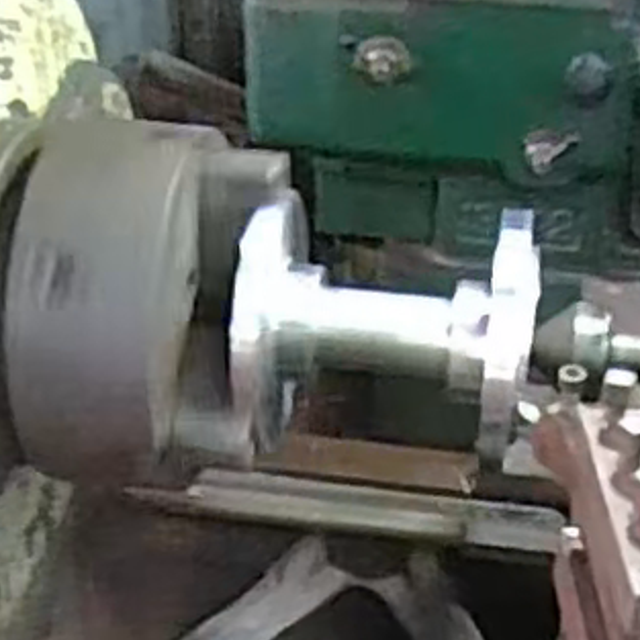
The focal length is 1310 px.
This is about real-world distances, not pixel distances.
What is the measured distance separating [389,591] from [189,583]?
338 mm

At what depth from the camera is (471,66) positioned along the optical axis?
2090mm

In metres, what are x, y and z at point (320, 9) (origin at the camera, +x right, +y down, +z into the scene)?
(0.001, -0.466, 2.033)

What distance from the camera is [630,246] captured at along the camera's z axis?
227.7 centimetres

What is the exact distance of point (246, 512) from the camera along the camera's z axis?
1059 millimetres

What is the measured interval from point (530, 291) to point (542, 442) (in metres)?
0.087

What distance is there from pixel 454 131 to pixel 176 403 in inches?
57.26

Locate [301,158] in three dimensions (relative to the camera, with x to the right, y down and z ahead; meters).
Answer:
(-0.030, -0.269, 2.242)

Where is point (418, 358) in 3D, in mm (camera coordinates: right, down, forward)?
(60, 24, 794)

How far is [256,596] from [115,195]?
0.437 m

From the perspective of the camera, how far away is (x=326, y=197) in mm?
2280

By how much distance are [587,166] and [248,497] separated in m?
1.240

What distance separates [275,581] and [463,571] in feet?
0.515

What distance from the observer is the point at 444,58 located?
2086 mm

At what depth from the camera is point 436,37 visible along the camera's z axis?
207.0cm

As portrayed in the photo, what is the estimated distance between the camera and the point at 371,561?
1.063 meters

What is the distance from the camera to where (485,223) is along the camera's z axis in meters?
2.241

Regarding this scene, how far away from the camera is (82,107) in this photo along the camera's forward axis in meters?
0.938
